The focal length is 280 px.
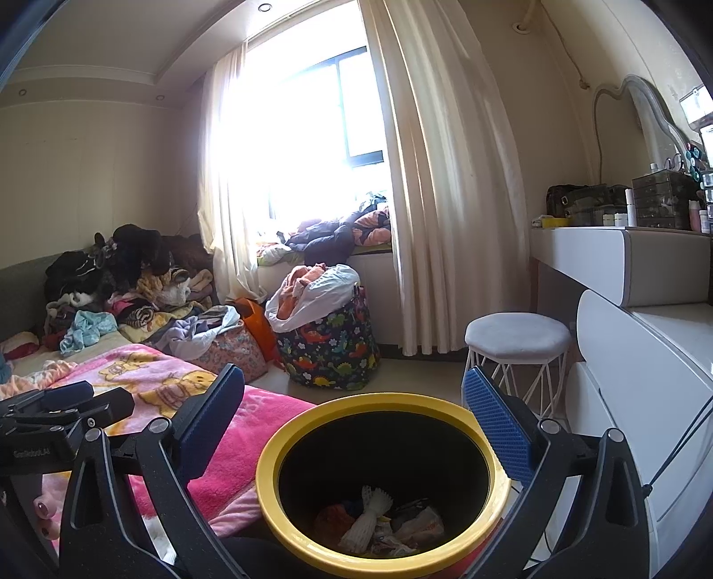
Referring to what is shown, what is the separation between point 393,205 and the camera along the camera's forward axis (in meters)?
1.256

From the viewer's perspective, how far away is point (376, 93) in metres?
1.172

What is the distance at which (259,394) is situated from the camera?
460 mm

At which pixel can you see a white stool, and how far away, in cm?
(516, 337), 67.8 cm

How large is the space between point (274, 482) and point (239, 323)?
1.513 m

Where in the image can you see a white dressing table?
(624, 266)

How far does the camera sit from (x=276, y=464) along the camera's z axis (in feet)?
0.815

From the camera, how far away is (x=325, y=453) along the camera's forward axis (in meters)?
0.324

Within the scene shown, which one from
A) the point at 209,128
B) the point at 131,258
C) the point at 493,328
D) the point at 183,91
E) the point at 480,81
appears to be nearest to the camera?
the point at 493,328

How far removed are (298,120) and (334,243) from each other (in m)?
1.728

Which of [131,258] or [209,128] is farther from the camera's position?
[209,128]

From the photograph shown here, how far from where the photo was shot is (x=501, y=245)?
1.097 m

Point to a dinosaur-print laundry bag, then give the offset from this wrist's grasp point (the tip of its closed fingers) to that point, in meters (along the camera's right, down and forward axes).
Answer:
(329, 344), offset (-0.122, 0.201, 1.123)

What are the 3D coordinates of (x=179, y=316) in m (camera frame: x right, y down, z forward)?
(-1.208, 0.166, 1.603)

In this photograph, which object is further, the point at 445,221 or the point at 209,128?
the point at 209,128

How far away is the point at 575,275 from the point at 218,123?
2.454m

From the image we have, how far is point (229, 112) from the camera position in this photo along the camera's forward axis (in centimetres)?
164.8

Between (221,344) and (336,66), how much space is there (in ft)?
8.682

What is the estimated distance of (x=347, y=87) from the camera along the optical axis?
2.032 meters

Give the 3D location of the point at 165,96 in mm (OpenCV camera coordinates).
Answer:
(-2041, -2113, 1813)
